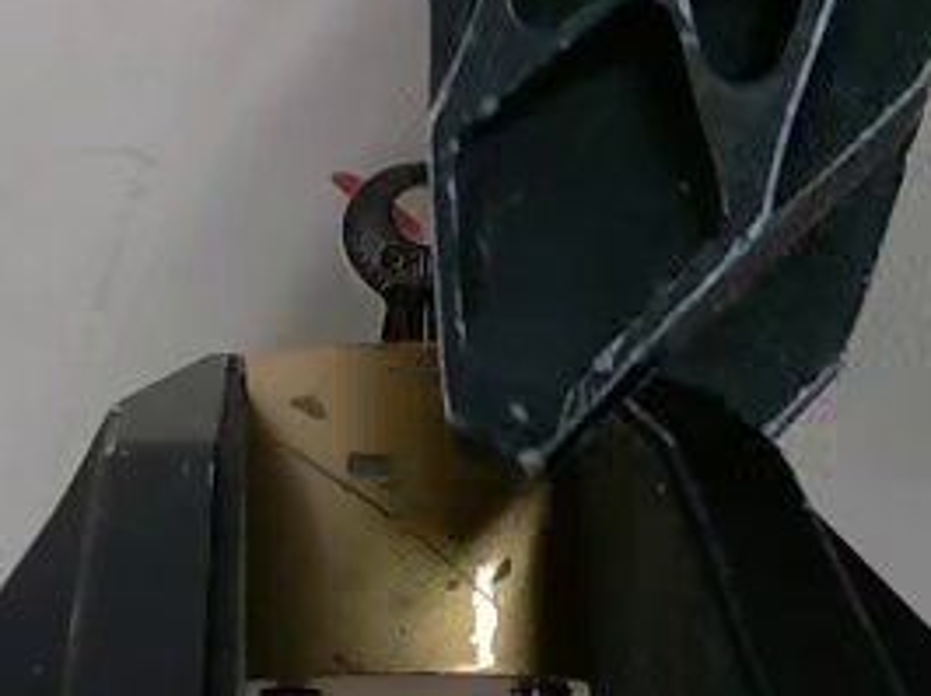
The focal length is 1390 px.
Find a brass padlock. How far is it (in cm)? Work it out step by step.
Position in the image: (365, 522)
Opposite edges: (410, 344), (414, 676)
Size in the image = sqrt((414 - 410)**2 + (676 - 344)**2) = 332 px
True size ~ 2.1 cm
Distance = focal length * true size / size in the image = 1390 * 2.1 / 332 = 8.8 cm
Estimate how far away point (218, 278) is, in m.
0.194
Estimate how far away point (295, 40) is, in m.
0.213
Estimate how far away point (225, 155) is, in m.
0.204
